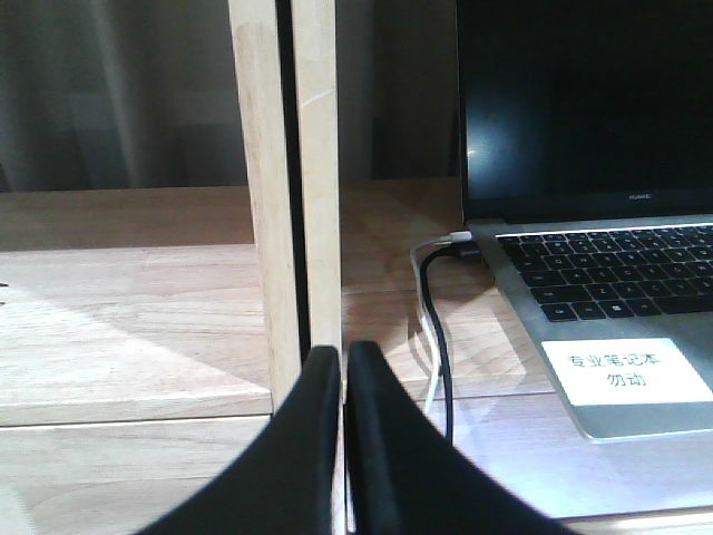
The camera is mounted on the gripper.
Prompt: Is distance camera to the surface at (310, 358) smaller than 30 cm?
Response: Yes.

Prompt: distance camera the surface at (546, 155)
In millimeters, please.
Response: 469 mm.

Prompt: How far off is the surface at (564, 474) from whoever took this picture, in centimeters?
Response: 37.2 cm.

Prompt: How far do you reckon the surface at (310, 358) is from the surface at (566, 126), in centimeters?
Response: 42.5 cm.

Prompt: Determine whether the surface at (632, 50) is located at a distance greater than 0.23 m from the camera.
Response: Yes.

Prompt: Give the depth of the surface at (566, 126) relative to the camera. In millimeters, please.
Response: 466 mm.

